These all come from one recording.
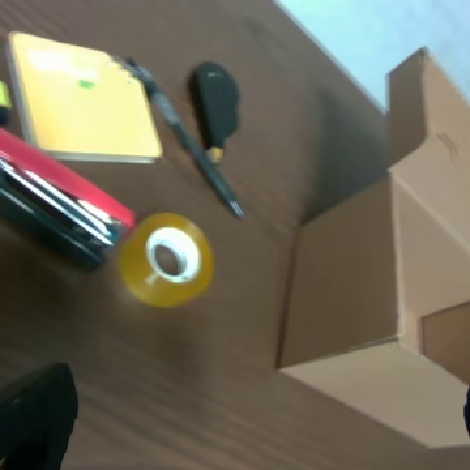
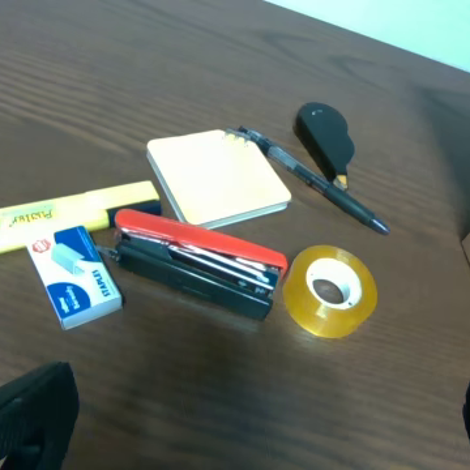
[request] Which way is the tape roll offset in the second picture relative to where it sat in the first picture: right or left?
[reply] right
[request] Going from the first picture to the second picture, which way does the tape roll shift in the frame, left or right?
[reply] right
